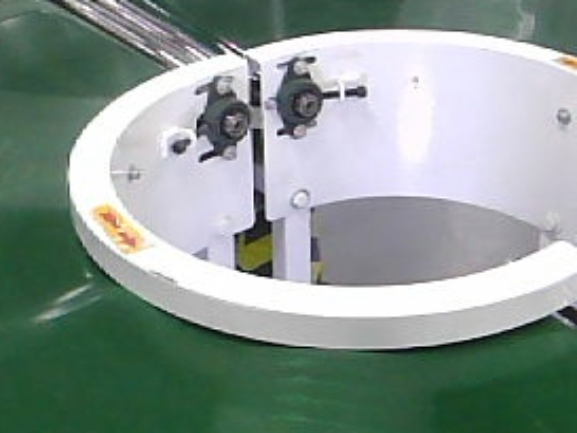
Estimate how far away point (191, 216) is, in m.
1.26
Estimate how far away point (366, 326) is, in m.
0.81
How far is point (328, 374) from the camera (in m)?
0.80
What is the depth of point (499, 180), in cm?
135.5
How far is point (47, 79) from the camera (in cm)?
132.4
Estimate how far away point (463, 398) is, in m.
0.78
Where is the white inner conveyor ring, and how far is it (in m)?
(349, 189), 1.405 m
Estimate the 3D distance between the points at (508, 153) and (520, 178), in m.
0.04
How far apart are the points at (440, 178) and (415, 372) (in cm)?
61.3
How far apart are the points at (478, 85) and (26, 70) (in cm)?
58.0
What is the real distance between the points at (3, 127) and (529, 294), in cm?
65.9
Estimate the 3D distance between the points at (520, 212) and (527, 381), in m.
0.57
